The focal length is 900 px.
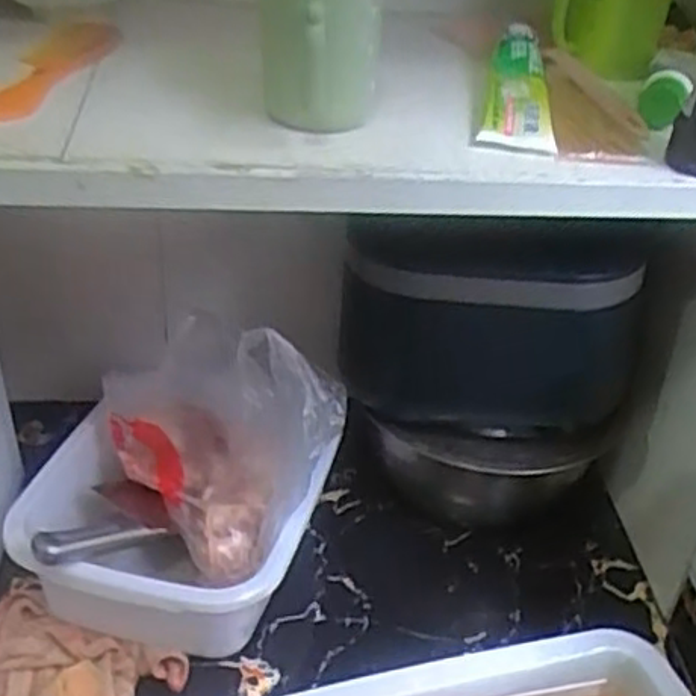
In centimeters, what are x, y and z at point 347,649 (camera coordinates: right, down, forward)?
(-0.1, 27.9, 82.6)

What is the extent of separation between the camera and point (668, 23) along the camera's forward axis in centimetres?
61.4

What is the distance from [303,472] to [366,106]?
0.309 metres

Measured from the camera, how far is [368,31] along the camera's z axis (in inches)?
19.38

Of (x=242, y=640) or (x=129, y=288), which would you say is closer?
(x=242, y=640)

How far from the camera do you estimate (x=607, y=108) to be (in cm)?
59.4

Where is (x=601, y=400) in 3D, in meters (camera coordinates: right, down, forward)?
(0.218, 0.045, 0.769)

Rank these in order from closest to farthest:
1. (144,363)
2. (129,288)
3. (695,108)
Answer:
(695,108) < (129,288) < (144,363)

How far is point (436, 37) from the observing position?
63.6 cm

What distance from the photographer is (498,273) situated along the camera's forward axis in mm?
704

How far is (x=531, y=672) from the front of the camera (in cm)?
64.7

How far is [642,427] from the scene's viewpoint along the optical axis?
31.23 inches

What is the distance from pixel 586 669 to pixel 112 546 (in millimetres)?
395

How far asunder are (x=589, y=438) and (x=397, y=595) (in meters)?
0.246

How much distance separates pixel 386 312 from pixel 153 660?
355mm

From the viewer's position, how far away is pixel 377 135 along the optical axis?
563 millimetres

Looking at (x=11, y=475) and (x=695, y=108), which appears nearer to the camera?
(x=695, y=108)

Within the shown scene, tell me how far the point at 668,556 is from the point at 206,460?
439 mm

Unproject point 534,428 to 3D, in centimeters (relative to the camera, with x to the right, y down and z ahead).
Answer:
(16.7, 7.2, 80.3)

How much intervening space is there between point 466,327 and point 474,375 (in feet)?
0.194

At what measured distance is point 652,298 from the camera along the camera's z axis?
0.690 metres

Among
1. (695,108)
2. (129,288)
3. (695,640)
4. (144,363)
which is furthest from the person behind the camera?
(144,363)

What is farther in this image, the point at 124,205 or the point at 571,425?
the point at 571,425
